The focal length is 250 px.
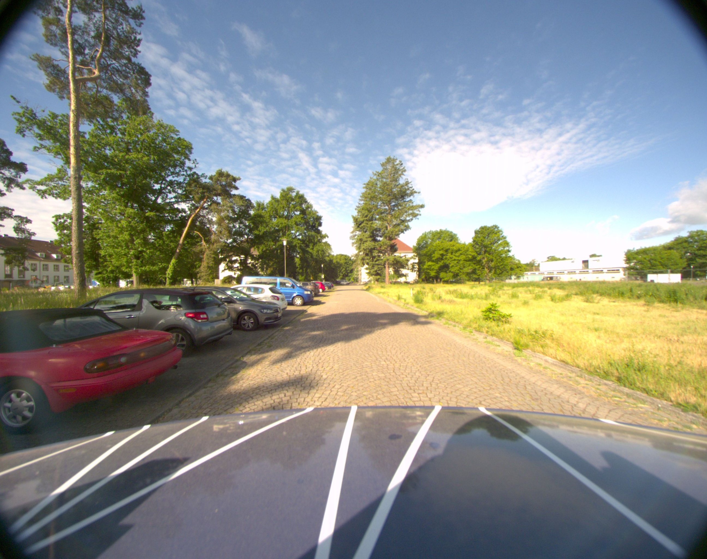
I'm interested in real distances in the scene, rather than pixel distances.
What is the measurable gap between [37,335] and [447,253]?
64743 millimetres

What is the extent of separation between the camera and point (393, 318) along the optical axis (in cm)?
1103

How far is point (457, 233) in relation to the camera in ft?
252

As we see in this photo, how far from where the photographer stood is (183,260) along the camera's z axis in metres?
38.8

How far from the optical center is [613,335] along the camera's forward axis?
7.05 metres

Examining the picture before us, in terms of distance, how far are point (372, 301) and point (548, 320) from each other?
12.1 metres

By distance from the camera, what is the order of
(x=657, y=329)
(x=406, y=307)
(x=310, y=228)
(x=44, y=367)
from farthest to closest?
1. (x=310, y=228)
2. (x=406, y=307)
3. (x=657, y=329)
4. (x=44, y=367)

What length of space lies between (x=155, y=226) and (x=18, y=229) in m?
14.8

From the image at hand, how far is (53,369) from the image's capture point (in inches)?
106

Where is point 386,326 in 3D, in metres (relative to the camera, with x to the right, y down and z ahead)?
(1.16, 1.61, 9.04)

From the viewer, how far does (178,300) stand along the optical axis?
5469 mm

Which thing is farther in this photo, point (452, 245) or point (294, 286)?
point (452, 245)

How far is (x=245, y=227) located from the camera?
52.2 meters

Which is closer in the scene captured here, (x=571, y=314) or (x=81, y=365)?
(x=81, y=365)

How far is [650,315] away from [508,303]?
507 centimetres

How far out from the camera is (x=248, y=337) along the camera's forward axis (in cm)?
784

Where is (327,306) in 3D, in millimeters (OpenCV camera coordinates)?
(-1812, 1595, 16679)

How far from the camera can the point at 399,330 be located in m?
8.29

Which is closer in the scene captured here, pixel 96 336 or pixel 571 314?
pixel 96 336

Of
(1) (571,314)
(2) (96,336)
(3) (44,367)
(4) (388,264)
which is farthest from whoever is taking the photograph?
(4) (388,264)

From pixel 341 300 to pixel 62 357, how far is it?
17770mm

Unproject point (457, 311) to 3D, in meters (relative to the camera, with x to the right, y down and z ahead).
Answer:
(4.73, 1.32, 11.42)

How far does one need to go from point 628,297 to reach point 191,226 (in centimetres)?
4915
